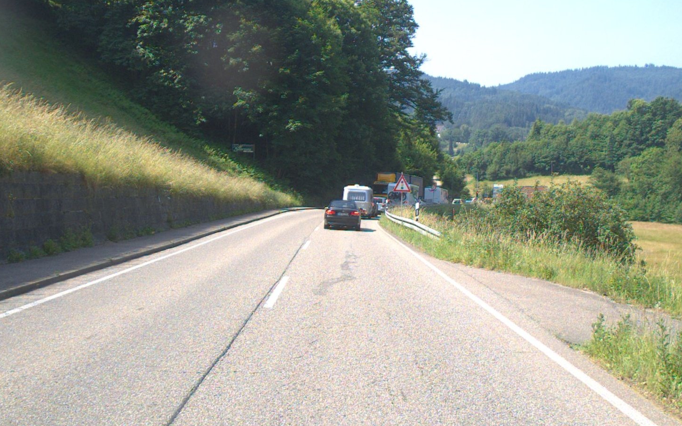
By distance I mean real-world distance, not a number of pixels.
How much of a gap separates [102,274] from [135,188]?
1103 centimetres

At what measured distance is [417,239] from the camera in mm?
24770

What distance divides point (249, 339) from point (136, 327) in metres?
1.57

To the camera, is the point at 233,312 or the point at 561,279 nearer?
the point at 233,312

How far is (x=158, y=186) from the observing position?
2762 cm

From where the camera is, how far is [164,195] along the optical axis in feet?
93.4

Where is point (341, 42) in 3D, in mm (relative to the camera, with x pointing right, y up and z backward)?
(45, 16495, -76565)

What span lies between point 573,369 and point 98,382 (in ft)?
13.4

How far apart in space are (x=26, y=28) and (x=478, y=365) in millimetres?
72921

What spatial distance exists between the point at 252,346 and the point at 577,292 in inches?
312

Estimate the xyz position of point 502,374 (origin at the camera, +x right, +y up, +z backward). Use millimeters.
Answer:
(1425, -1364, -6702)

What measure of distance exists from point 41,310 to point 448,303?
5586mm

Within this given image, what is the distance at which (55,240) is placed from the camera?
55.6 ft

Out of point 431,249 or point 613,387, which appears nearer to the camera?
point 613,387

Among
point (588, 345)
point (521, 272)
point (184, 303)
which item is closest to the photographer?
point (588, 345)

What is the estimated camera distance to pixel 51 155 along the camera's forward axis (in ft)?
58.2

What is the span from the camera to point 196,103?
70.2 metres

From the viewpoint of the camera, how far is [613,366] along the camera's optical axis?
22.7 ft

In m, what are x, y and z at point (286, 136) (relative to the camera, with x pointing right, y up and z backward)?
(-5.09, 6.82, -70.67)

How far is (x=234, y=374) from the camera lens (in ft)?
21.6

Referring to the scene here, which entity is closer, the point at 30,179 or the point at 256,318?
the point at 256,318

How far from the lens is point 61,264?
14.6 metres

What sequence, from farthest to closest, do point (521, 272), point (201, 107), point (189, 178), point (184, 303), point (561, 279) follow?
1. point (201, 107)
2. point (189, 178)
3. point (521, 272)
4. point (561, 279)
5. point (184, 303)
